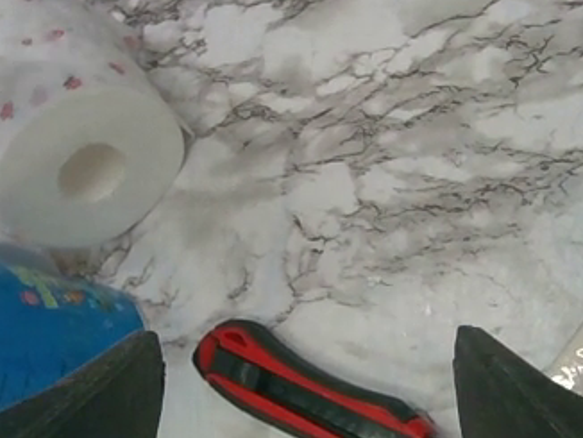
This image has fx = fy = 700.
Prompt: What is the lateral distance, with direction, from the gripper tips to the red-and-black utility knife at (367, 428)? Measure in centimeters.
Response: 2.1 cm to the right

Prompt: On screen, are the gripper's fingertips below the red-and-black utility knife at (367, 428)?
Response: no

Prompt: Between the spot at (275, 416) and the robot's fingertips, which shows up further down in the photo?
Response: the spot at (275, 416)

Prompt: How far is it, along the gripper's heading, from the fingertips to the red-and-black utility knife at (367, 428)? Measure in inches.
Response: approximately 2.2 in

